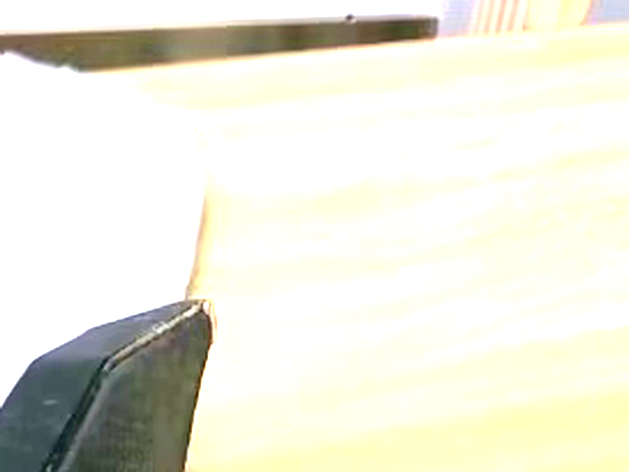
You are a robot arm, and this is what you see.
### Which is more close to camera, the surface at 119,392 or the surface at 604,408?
the surface at 119,392

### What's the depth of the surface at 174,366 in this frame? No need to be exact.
~10 cm

